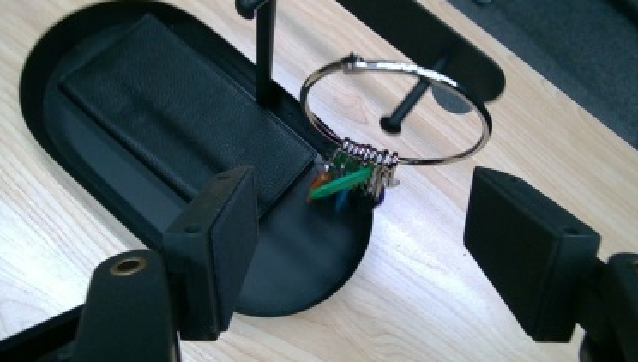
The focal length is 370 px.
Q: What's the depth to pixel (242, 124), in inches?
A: Approx. 12.6 in.
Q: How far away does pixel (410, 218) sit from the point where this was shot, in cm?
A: Approx. 31.9 cm.
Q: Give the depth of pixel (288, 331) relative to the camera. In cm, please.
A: Approx. 28.1 cm.
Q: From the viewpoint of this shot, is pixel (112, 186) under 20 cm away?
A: No.
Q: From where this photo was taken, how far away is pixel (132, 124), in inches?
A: Approx. 12.1 in.
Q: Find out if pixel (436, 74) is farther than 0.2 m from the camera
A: No.
